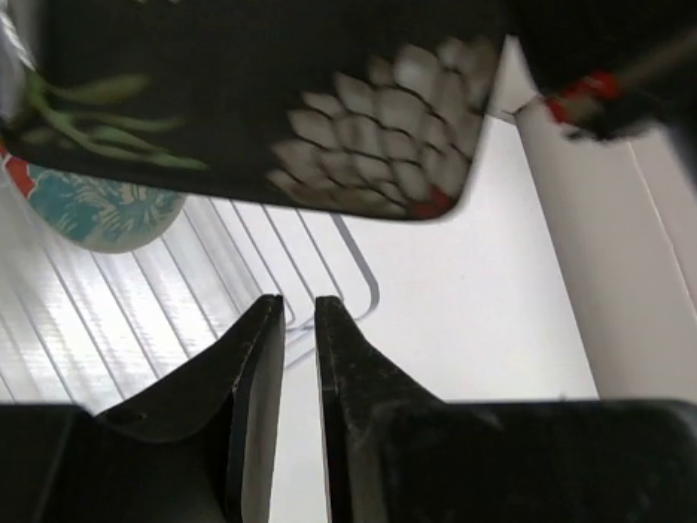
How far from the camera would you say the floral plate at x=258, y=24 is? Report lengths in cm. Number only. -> 20.6
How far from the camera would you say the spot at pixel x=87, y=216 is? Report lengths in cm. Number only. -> 37.3
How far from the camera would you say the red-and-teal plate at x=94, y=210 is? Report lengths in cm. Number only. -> 37.1
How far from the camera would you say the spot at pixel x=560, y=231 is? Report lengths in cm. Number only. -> 95.5
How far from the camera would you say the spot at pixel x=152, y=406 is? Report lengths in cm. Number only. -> 7.8
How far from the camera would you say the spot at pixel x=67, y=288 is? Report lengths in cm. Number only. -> 41.8
